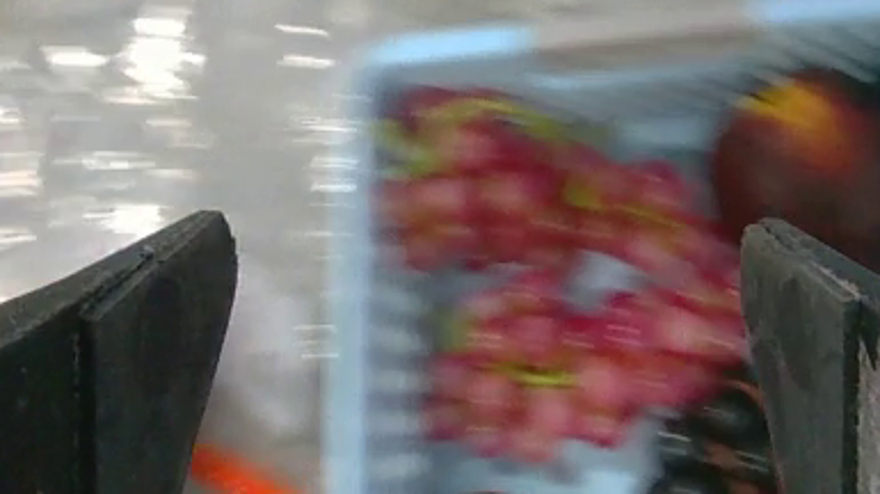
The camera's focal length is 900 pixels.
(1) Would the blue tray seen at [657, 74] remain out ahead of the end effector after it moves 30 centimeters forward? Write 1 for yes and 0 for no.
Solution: 0
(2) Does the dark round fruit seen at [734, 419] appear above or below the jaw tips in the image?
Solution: below
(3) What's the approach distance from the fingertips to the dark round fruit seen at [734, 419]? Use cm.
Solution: 3.8 centimeters
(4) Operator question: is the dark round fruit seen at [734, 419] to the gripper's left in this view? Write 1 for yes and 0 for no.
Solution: 0
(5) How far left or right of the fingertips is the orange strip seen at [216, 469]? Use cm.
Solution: left 12.3 centimeters
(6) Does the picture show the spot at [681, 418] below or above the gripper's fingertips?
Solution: below
